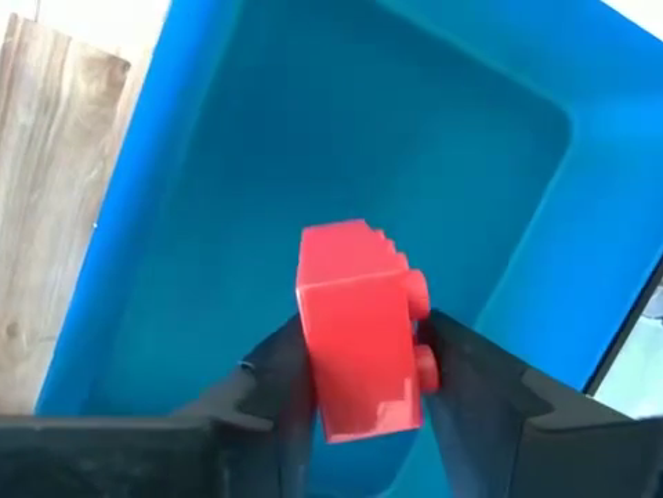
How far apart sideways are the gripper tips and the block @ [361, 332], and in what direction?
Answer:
0.2in to the left
